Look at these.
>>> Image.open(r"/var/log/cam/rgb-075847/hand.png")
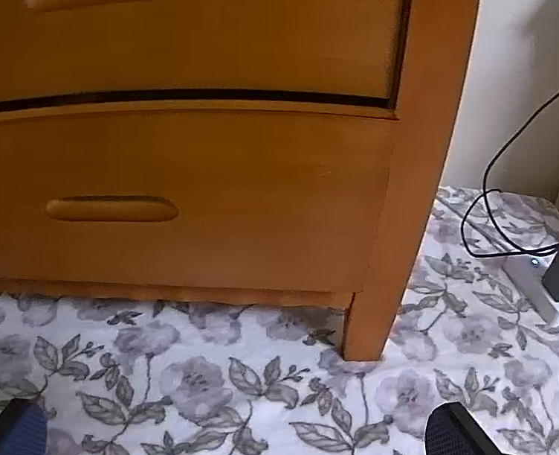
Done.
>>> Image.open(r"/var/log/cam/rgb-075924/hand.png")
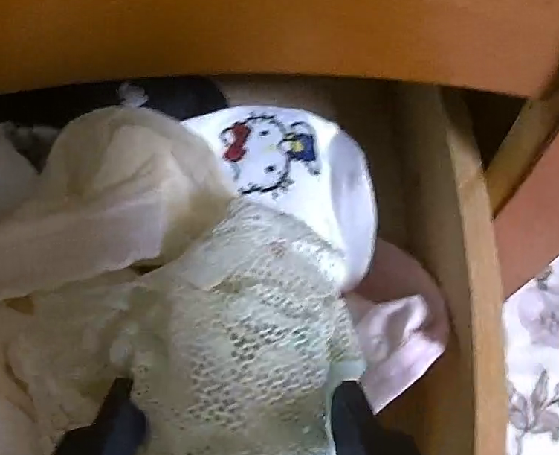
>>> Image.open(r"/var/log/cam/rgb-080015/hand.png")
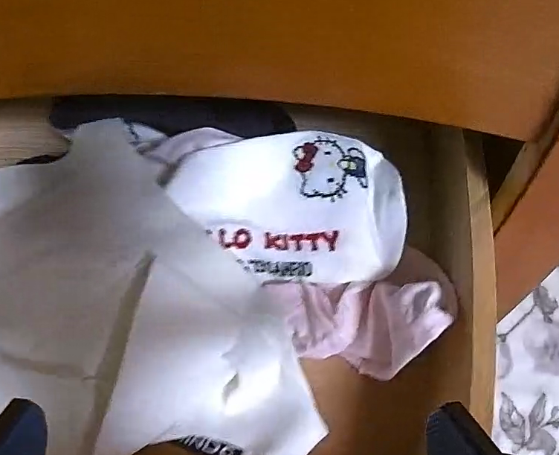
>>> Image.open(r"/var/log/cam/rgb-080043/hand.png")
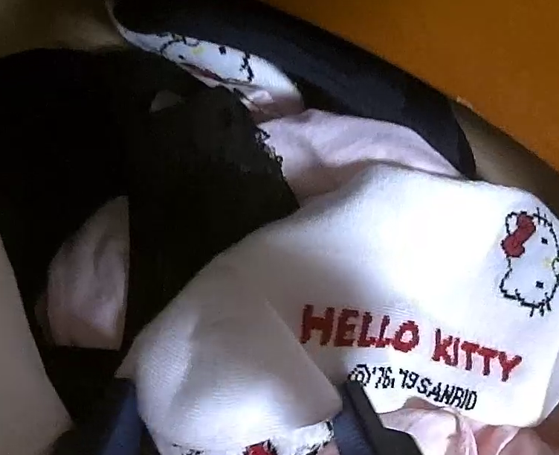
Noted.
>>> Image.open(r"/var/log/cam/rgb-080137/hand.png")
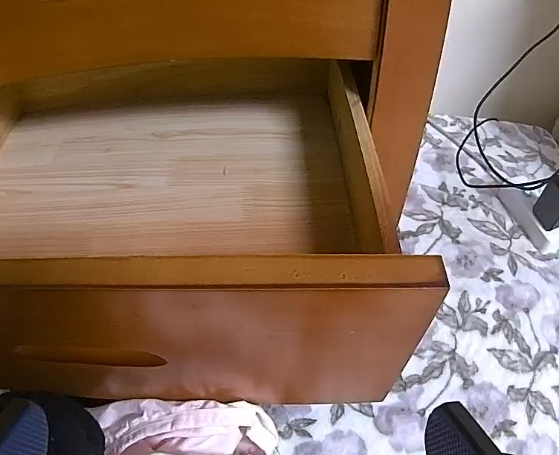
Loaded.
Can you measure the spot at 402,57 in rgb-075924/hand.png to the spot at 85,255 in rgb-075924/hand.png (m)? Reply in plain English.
Just about 0.103 m.
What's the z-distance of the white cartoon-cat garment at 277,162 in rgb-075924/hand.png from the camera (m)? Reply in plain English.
Depth: 0.169 m.
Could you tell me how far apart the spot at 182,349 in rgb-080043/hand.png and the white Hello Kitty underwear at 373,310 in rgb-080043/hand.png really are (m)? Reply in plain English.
About 0.053 m apart.
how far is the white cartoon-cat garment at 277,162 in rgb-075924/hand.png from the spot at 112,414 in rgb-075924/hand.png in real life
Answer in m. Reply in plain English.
Just about 0.108 m.
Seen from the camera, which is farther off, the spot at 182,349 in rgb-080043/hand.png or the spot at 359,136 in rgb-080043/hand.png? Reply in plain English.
The spot at 359,136 in rgb-080043/hand.png is the more distant one.
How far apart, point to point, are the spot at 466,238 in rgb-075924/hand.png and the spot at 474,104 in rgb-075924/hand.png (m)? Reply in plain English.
They're about 0.054 m apart.
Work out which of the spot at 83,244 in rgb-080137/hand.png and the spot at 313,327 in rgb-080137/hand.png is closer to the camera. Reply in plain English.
Pretty sure it's the spot at 313,327 in rgb-080137/hand.png.
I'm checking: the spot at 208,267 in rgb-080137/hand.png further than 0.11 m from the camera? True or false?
True.
